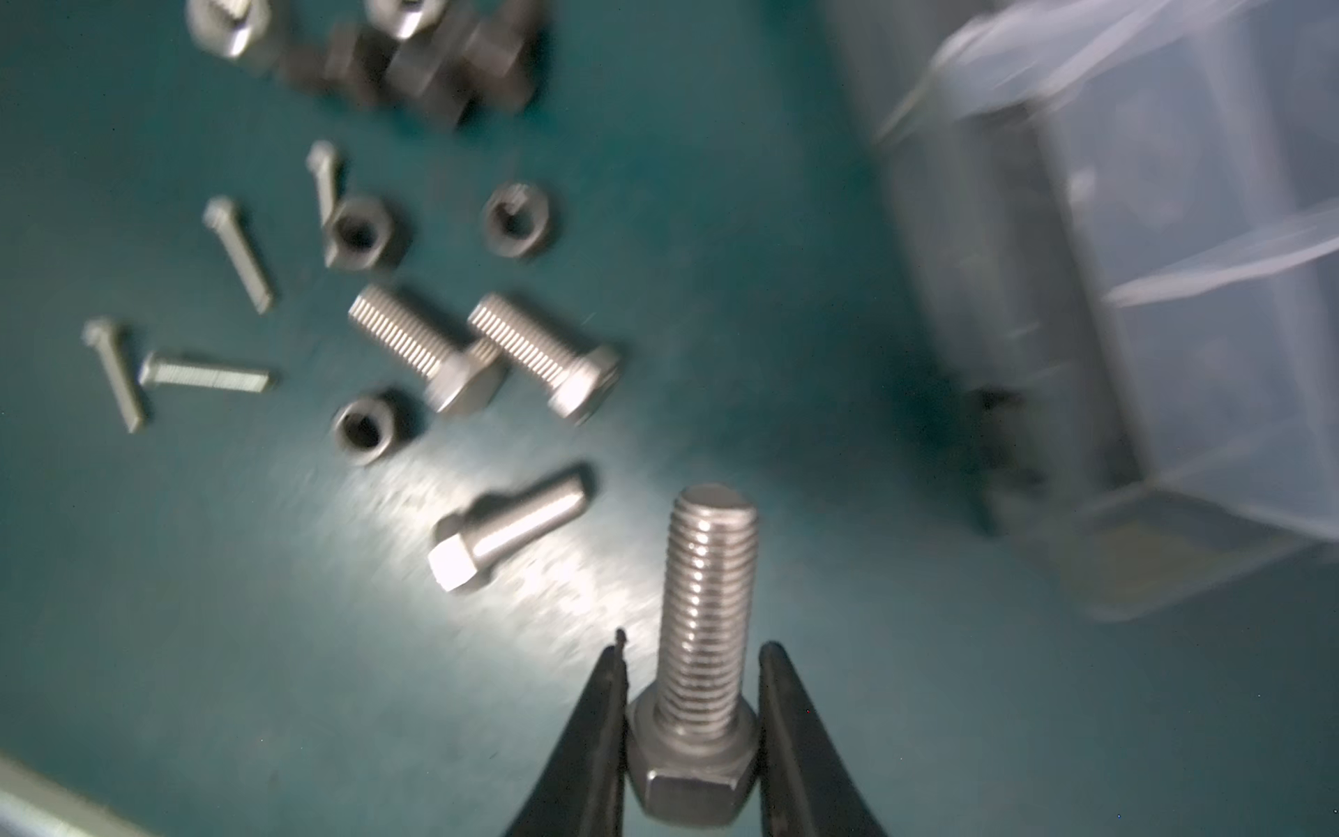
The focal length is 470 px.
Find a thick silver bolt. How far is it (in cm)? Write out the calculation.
Pixel: (579, 379)
Edges: (478, 304), (603, 394)
Size in pixels = sqrt((603 - 478)^2 + (394 - 304)^2) = 154 px
True size ≈ 5.2 cm
Distance = focal length * true size / size in pixels = 470 * 5.2 / 154 = 15.9 cm
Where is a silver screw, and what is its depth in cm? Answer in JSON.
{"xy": [220, 210], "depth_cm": 16.5}
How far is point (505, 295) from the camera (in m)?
0.171
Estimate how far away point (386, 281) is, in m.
0.170
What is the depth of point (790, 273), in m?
0.173
